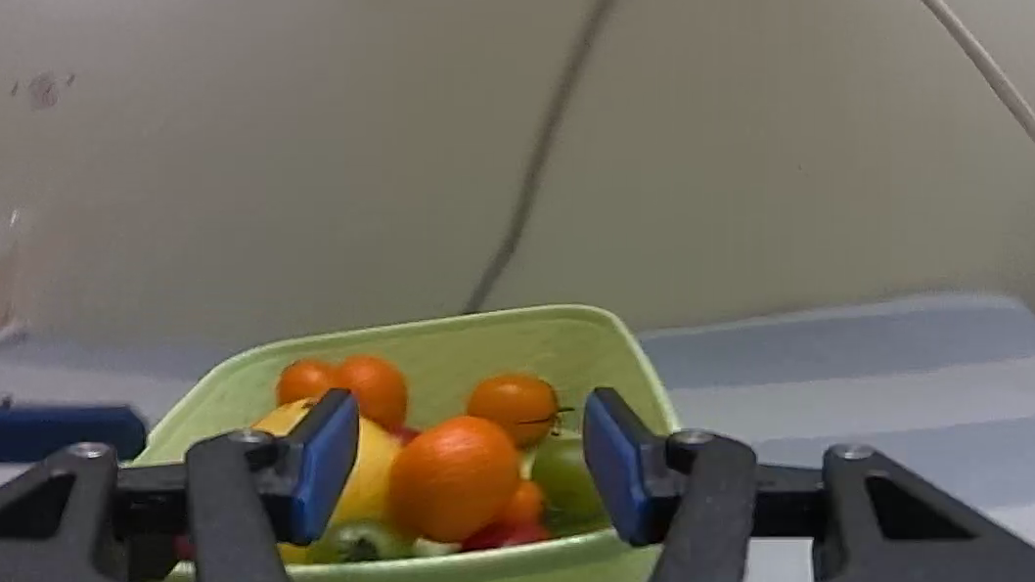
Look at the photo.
Does the large orange at <455, 476> have a width above 0.055 meters? Write 1 for yes and 0 for no.

0

how far and which way, in camera directions (left/right, up/down, forward/back), is the large orange at <455, 476> from the light green basket at <580, 348>? In m, please.

left 0.050 meters, down 0.017 meters, back 0.114 meters

